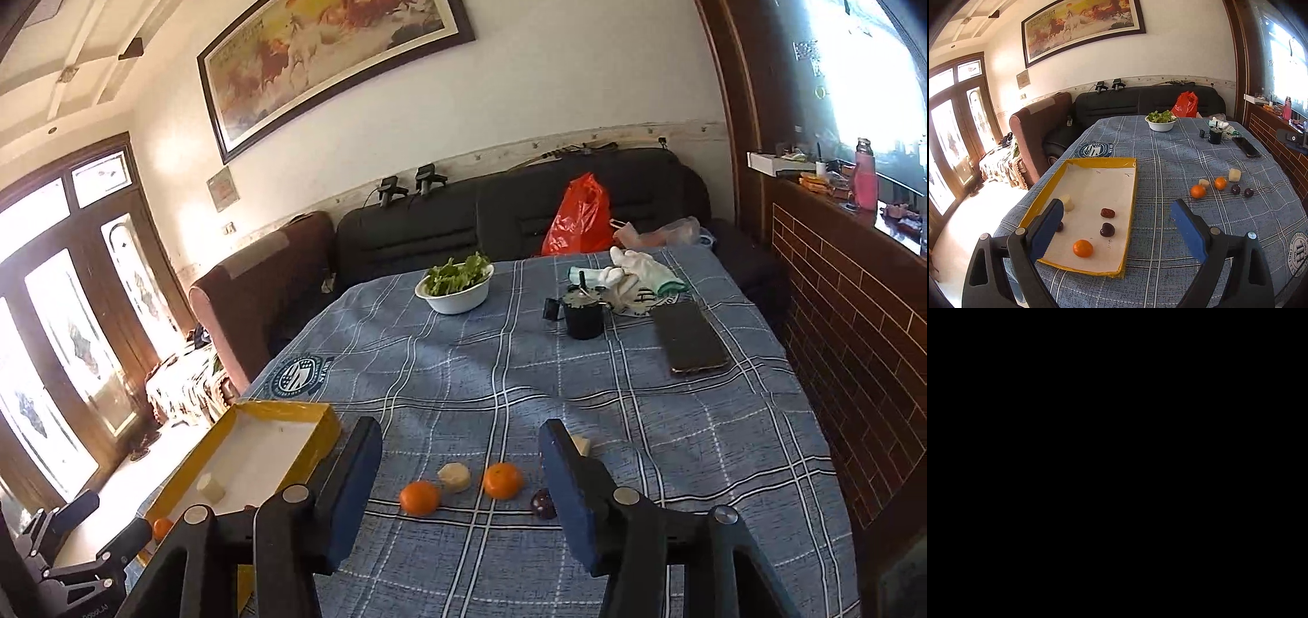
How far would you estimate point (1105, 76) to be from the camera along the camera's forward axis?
1.679 m

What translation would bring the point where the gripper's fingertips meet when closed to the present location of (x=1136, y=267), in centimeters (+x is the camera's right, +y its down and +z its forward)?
(3.2, 15.0, 6.6)

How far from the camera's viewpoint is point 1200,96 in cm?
133.3

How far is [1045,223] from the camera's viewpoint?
7.6cm

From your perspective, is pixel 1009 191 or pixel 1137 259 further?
pixel 1009 191

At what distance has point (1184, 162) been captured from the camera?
428mm

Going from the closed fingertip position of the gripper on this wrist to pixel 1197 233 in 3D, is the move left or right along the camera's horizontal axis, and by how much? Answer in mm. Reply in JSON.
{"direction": "right", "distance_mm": 45}

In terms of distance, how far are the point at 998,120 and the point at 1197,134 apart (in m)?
3.628

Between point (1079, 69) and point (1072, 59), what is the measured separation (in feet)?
0.614

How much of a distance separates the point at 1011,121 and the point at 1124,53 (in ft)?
4.947

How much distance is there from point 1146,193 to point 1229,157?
34.1cm

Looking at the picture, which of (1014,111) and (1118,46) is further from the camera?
(1014,111)

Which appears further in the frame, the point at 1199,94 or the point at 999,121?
the point at 999,121

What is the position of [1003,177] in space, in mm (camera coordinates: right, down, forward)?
(-1638, 264, 1610)

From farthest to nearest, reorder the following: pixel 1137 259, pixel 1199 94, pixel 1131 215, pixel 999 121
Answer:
pixel 999 121, pixel 1199 94, pixel 1131 215, pixel 1137 259

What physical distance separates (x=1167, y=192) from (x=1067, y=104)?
1828 mm

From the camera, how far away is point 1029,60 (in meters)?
1.625

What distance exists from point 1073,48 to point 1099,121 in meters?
1.540

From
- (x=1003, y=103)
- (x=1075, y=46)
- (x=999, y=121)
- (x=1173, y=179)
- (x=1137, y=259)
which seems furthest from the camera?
(x=999, y=121)

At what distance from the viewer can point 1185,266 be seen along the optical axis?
0.179 metres

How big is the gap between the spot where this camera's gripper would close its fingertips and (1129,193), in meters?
0.234

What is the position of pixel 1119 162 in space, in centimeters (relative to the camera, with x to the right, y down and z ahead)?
(0.6, 0.8, 43.0)

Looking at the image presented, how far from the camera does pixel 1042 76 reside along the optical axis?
1.791 m

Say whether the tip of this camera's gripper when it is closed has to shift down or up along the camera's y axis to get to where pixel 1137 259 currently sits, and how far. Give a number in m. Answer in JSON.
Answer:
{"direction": "down", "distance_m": 0.142}

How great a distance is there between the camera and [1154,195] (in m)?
0.343

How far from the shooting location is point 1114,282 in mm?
176

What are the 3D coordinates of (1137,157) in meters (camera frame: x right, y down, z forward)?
(0.067, -0.007, 0.484)
